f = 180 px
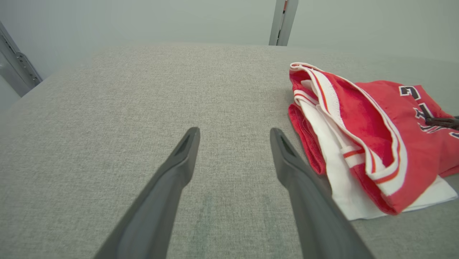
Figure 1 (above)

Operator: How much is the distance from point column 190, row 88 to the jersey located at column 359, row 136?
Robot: about 204 millimeters
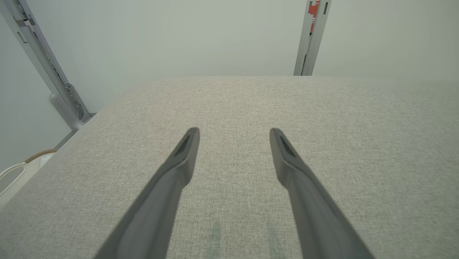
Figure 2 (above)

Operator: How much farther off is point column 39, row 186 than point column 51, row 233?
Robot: about 46 millimeters
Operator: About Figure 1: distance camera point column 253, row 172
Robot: about 162 millimeters
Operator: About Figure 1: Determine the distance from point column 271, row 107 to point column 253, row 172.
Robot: about 94 millimeters
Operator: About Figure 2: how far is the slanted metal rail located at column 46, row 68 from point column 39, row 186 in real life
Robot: about 720 millimeters
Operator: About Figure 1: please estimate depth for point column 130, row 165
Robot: about 159 millimeters
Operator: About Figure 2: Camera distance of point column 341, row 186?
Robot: about 181 millimeters
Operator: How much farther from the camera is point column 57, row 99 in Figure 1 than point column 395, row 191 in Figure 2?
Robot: 52 millimeters
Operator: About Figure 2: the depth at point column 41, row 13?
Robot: about 565 millimeters
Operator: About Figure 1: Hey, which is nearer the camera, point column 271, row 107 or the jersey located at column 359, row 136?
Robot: the jersey located at column 359, row 136
